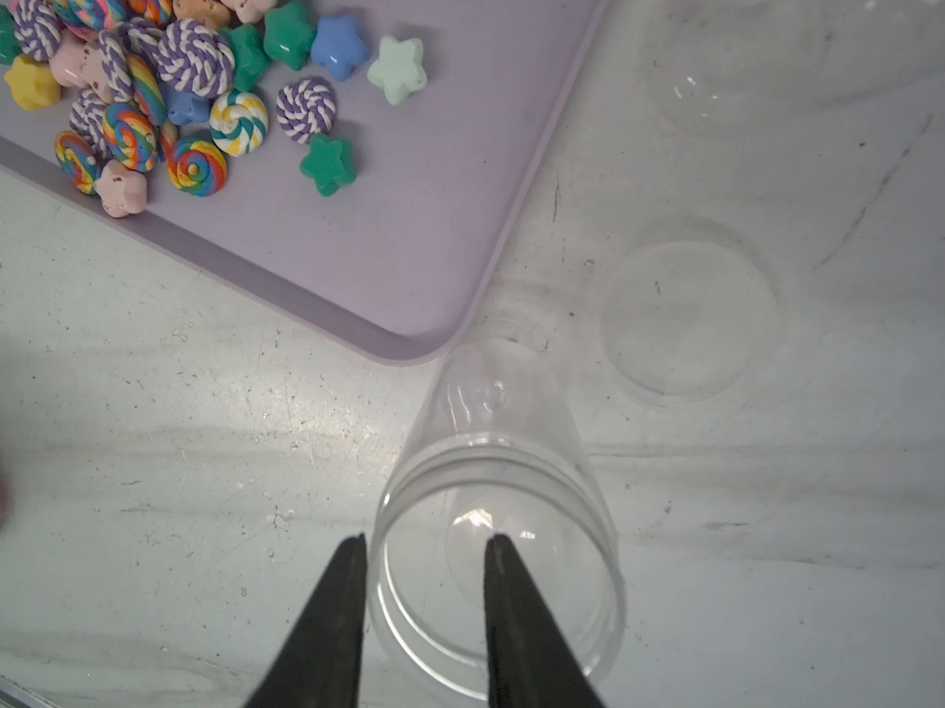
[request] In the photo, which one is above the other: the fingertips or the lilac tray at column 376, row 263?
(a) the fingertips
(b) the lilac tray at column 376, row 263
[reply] (b) the lilac tray at column 376, row 263
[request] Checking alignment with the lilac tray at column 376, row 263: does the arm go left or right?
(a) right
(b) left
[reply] (b) left
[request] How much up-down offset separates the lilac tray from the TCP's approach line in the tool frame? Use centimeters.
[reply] 1 cm up
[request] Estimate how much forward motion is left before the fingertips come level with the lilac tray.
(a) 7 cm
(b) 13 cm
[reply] (b) 13 cm
